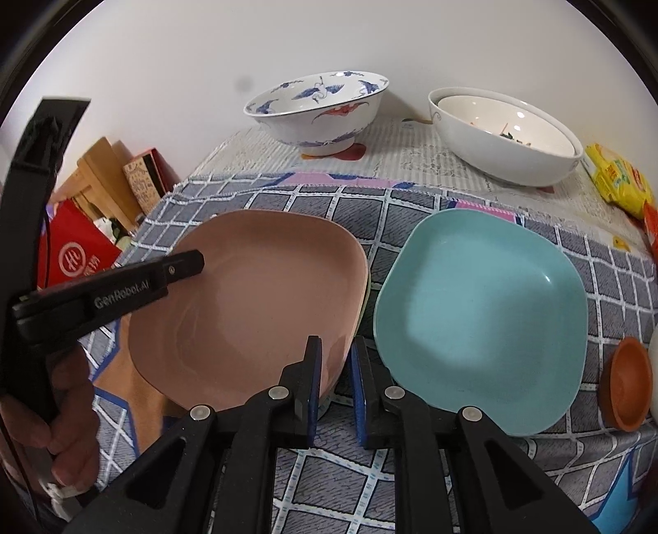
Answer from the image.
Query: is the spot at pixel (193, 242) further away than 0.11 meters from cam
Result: Yes.
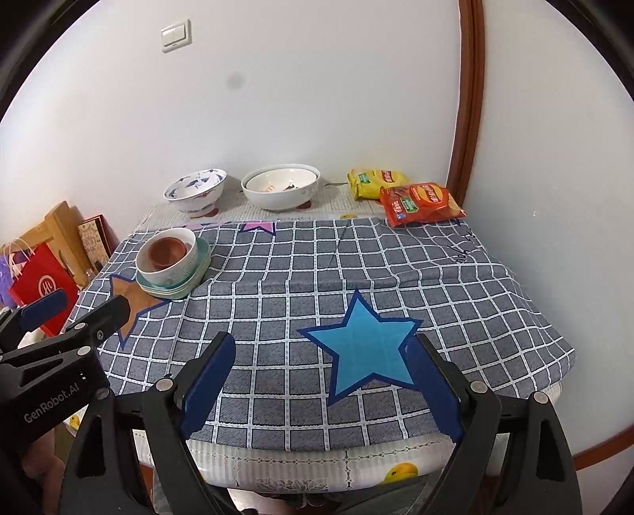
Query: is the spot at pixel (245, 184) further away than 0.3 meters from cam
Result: Yes.
